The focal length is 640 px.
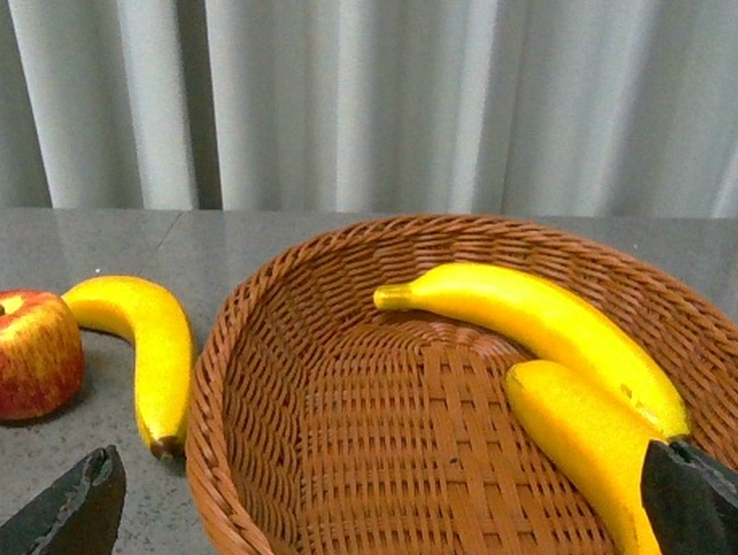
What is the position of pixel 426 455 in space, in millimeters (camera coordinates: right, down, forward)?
(28, 87, 313)

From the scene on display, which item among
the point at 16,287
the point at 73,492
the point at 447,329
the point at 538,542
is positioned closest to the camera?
the point at 73,492

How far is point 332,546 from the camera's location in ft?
0.858

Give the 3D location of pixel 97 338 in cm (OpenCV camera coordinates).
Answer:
(-18.1, 4.0, 41.2)

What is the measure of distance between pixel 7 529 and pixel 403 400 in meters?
0.286

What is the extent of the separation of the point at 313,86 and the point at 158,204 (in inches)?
7.64

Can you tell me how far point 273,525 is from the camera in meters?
0.248

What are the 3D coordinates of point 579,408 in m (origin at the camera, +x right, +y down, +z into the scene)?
(0.093, 0.058, 0.290)

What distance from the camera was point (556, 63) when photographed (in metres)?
0.623

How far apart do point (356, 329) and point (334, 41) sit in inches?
12.03

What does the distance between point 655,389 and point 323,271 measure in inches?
7.63

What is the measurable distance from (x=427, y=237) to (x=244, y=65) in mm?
277

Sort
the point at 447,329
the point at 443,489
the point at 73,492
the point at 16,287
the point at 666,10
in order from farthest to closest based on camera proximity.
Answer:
the point at 666,10
the point at 16,287
the point at 447,329
the point at 443,489
the point at 73,492

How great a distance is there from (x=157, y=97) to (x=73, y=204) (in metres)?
0.144

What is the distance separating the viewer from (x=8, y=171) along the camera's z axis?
626mm

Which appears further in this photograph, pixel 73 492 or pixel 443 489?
pixel 443 489

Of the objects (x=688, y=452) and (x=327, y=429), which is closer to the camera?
(x=688, y=452)

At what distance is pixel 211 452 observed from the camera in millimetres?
229

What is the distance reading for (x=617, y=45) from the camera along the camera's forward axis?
1.965 ft

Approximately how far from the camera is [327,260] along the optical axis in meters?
0.402

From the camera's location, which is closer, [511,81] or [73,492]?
[73,492]

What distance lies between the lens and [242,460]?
0.844ft

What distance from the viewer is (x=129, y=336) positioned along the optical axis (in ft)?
1.259
